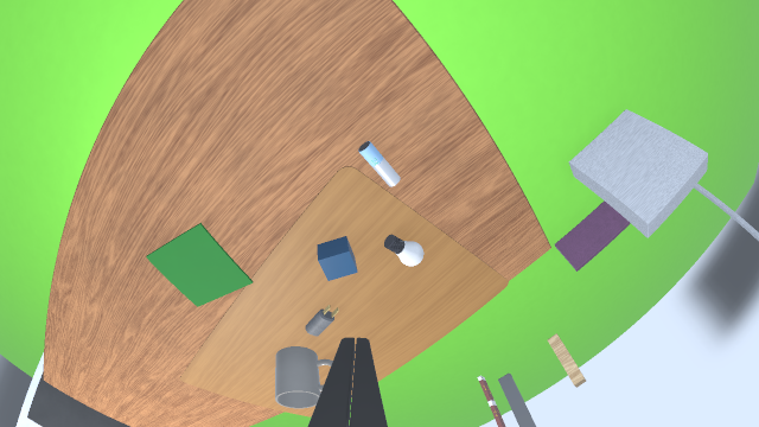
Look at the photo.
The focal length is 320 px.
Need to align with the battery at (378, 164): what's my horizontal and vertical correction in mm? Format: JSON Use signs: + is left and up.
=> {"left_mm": -9, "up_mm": 29}
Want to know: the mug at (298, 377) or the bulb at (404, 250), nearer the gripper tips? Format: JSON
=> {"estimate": "bulb"}
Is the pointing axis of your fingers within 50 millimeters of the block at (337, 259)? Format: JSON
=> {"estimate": false}
